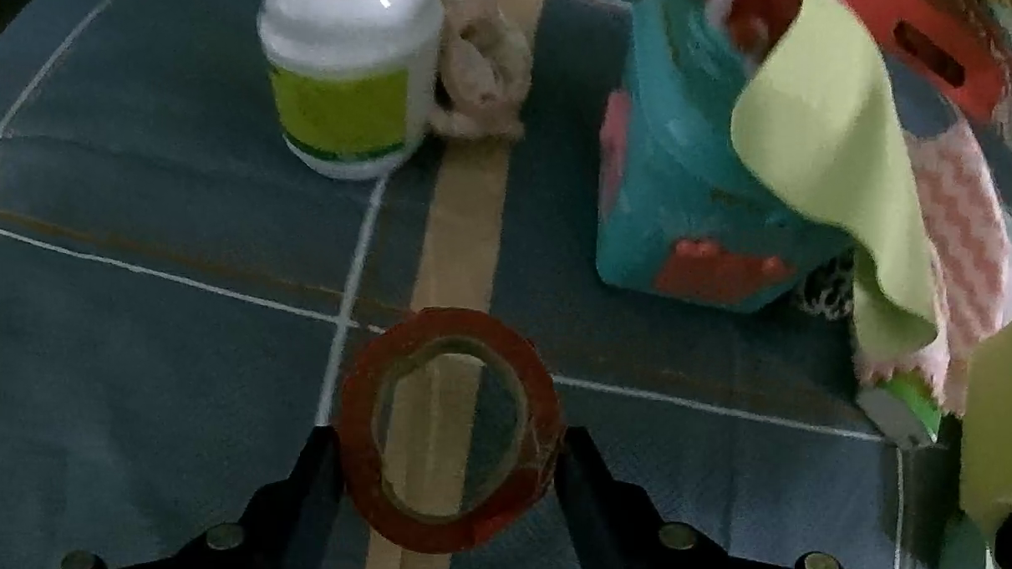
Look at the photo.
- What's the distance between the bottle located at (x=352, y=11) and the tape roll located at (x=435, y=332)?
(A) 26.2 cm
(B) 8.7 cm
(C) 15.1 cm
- B
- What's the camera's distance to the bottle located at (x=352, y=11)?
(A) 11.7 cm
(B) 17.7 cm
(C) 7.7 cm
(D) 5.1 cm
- A
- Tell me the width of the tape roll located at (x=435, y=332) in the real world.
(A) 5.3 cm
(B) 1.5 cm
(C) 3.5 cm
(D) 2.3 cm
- A
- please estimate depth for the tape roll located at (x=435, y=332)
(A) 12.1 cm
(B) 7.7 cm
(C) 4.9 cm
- A
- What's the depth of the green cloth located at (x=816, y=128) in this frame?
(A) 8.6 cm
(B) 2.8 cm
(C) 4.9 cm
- A
